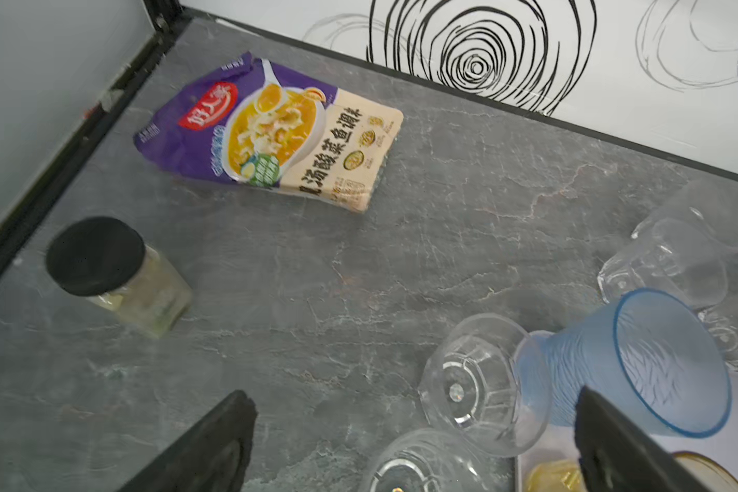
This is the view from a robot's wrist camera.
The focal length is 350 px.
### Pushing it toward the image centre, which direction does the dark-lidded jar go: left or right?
Right.

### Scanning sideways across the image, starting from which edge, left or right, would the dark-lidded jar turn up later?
Right.

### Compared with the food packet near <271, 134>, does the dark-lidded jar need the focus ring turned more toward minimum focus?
Yes.

